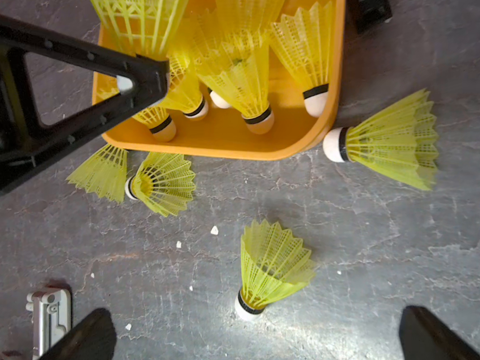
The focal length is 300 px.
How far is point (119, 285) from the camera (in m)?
0.360
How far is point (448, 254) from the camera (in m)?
0.220
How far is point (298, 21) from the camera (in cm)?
22.1
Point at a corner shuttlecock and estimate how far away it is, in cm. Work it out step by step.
Location: (161, 184)
Endpoints: (140, 167), (193, 196)
Size in the image = sqrt((193 - 140)^2 + (196 - 167)^2) = 60 px
Real size: about 6.1 cm
Depth = focal length * real size / size in the image = 300 * 6.1 / 60 = 30.5 cm
